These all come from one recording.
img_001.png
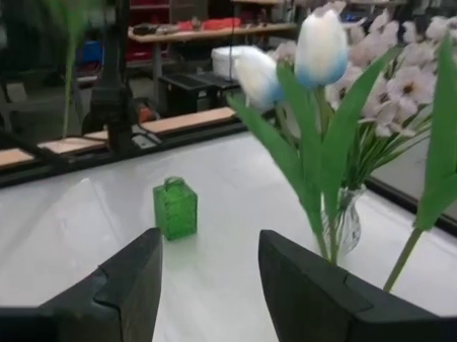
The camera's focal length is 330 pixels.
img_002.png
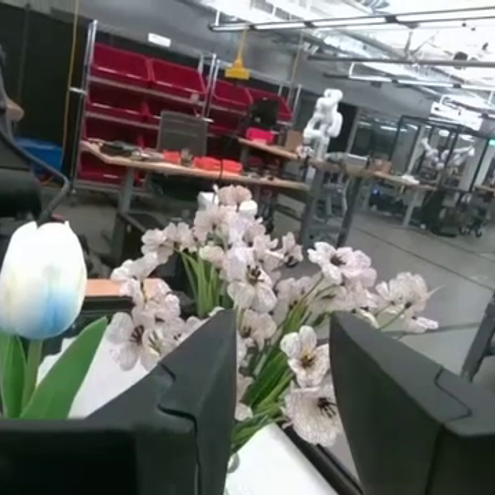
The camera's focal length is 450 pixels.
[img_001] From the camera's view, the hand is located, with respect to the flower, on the left.
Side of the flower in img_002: left.
